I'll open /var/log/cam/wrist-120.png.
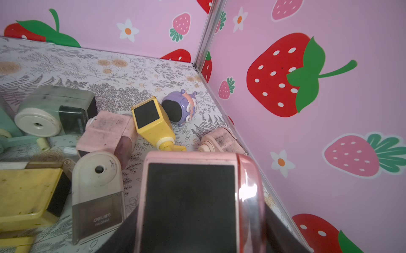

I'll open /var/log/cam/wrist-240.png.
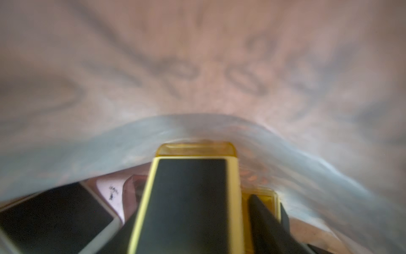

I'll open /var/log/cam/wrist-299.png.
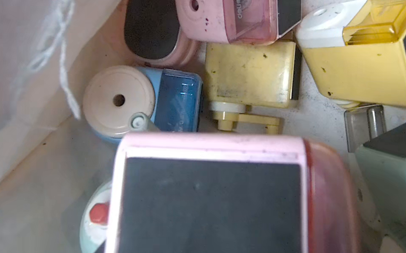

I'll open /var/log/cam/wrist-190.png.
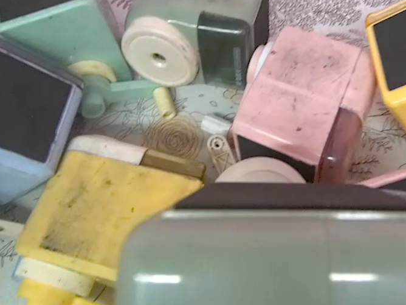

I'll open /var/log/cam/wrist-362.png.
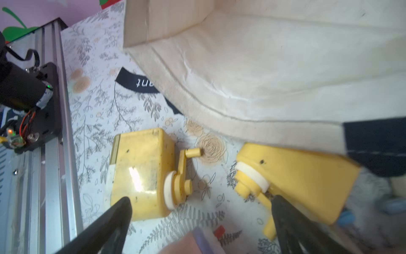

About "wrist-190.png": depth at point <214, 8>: 243 mm
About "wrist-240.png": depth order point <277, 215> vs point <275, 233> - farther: Point <277, 215>
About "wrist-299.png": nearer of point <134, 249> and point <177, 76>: Point <134, 249>
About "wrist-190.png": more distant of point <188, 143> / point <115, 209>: Point <188, 143>
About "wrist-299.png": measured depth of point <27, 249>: 173 mm
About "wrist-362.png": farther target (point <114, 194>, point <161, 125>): Point <161, 125>
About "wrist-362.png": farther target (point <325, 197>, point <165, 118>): Point <165, 118>
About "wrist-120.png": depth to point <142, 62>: 481 mm
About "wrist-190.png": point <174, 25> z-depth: 248 mm
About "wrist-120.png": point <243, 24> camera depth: 414 mm
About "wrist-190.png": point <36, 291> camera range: 216 mm
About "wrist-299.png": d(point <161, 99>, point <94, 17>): 118 mm
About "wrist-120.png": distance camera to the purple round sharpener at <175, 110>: 306 mm
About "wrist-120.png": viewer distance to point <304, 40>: 286 mm
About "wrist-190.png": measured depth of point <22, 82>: 224 mm
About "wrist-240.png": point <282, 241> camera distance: 60 mm
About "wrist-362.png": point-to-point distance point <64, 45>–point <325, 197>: 568 mm
